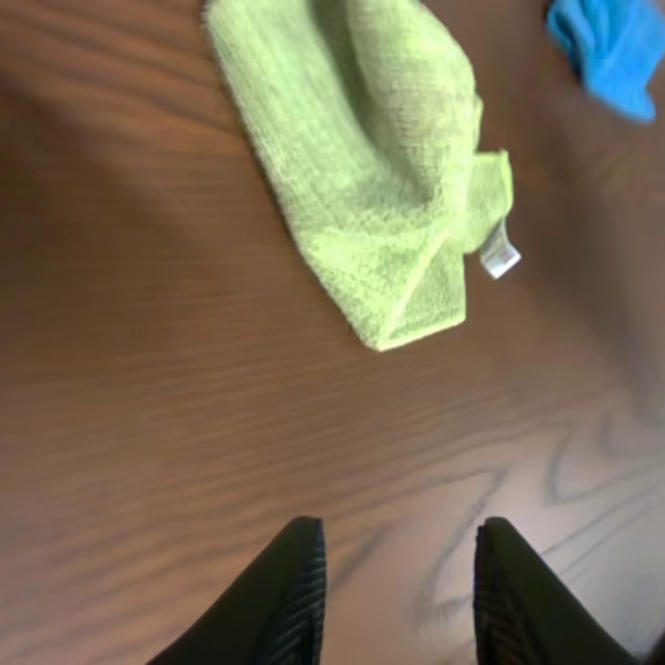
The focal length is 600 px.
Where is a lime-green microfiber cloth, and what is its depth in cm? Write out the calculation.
Location: (346, 71)
Opposite edges: (274, 187), (479, 103)
Apparent size = √((479 − 274)² + (187 − 103)²) = 222 px
Actual size ≈ 9.7 cm
Depth = focal length × actual size / apparent size = 600 × 9.7 / 222 = 26.2 cm
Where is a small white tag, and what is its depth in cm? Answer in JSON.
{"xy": [497, 252], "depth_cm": 33.8}
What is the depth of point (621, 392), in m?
0.503
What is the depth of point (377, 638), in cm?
27.5
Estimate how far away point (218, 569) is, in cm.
22.4
